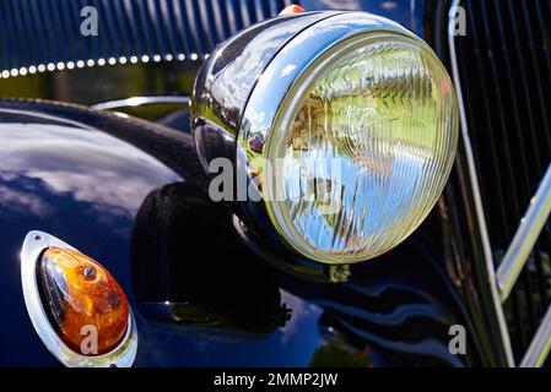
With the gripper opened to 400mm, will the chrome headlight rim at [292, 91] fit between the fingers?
yes
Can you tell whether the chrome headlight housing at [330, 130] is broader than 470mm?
no
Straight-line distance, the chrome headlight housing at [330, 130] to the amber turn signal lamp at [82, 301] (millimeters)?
~253mm
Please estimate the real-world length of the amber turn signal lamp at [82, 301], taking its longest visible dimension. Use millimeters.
~98mm
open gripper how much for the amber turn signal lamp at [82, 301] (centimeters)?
~6.3cm
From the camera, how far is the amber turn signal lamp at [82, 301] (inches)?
~41.4in
